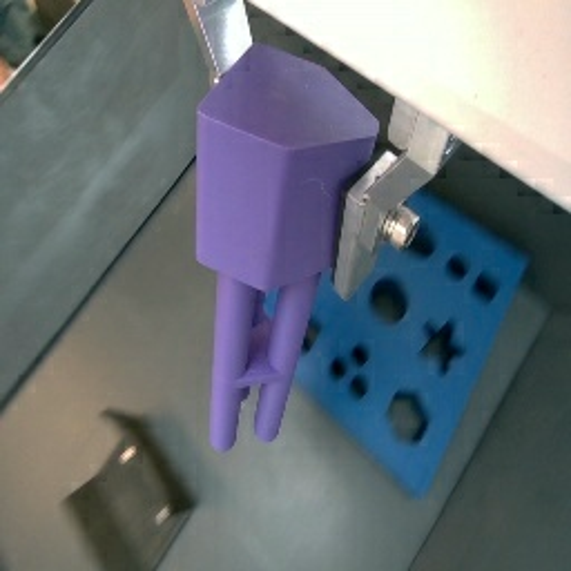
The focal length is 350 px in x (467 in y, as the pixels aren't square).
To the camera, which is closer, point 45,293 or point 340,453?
point 340,453

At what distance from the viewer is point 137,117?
514mm

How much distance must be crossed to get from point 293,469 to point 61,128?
46.5 centimetres

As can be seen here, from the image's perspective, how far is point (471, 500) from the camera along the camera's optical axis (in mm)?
360

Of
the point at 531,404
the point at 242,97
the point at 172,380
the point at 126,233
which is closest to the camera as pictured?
the point at 242,97

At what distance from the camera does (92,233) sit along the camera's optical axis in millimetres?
512

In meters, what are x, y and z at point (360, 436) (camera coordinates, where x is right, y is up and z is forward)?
(0.086, -0.119, 0.366)

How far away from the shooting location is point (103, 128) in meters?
0.500

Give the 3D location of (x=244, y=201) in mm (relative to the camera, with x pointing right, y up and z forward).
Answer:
(-11, 20, 109)

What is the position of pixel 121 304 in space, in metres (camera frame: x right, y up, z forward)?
(-0.233, -0.021, 0.514)

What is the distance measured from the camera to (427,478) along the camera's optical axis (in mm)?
346

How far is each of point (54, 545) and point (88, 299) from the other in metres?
0.248

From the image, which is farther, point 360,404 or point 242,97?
point 360,404

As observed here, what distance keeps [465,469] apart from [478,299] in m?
0.143

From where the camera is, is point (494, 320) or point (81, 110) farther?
point (81, 110)

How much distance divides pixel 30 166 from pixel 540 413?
2.178ft

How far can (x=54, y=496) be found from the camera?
1.500ft

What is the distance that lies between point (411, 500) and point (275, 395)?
0.297 meters

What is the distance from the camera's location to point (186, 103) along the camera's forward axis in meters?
0.540

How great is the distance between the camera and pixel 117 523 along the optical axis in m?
0.425

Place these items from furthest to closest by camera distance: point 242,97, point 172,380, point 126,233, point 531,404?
1. point 126,233
2. point 172,380
3. point 531,404
4. point 242,97

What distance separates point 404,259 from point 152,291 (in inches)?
13.76

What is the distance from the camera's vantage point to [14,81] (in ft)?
1.495
